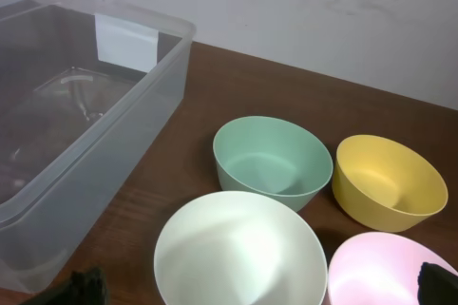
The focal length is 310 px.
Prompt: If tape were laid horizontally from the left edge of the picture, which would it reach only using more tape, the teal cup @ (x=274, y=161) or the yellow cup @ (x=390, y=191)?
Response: the yellow cup

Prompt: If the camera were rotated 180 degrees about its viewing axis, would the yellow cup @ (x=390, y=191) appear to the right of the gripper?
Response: no

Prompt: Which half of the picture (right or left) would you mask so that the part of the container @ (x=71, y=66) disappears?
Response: left

